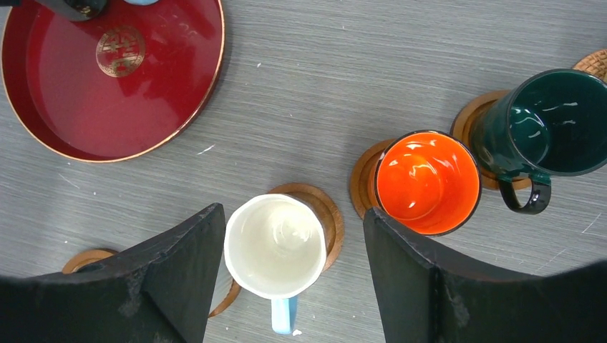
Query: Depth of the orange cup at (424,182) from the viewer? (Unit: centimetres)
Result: 33.6 cm
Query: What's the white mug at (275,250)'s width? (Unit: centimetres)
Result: 7.9 cm
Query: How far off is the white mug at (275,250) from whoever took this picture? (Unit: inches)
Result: 10.3 in
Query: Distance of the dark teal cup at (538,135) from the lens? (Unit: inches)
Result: 12.5 in
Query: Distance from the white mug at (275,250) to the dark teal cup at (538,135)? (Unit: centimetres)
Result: 29.3 cm
